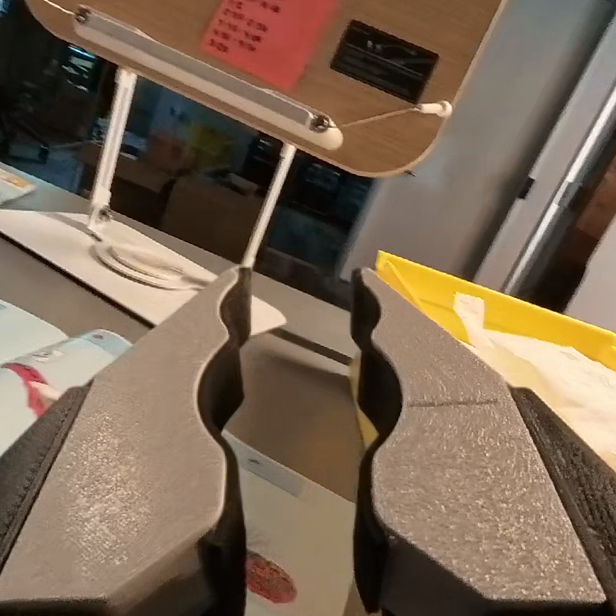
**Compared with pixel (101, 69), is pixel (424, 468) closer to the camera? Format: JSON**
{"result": true}

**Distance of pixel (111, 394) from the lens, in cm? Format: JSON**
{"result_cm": 9.3}

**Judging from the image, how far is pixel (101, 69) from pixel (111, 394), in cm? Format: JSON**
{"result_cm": 534.3}

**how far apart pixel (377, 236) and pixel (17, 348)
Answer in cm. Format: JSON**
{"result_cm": 398.9}

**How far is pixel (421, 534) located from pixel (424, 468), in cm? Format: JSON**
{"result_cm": 1.1}

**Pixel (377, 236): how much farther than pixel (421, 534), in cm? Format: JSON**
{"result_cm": 411.4}

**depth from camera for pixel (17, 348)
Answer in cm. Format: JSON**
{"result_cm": 28.4}

